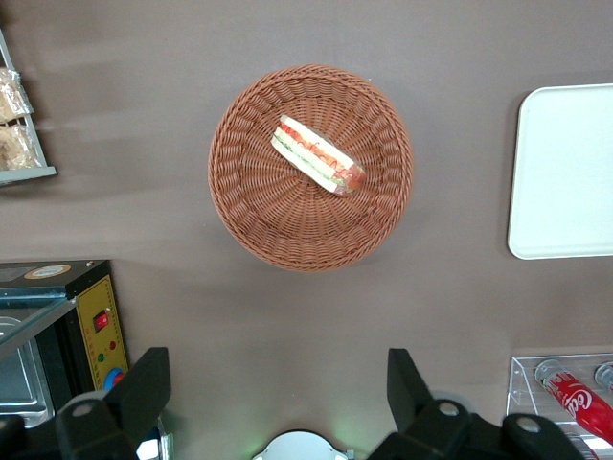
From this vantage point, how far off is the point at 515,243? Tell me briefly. The distance from the camera to the point at 515,243 is 60.9 cm.
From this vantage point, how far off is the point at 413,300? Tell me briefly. The distance from the camera to the point at 413,300 is 64.0 cm.
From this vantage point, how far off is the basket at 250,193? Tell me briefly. The distance from the camera to the basket at 250,193 is 58.5 cm.
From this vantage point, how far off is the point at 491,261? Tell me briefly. The distance from the camera to the point at 491,261 is 61.9 cm.
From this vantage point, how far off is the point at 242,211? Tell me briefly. The distance from the camera to the point at 242,211 is 57.8 cm.
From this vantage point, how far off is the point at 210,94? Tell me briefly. The distance from the camera to the point at 210,94 is 55.8 cm.
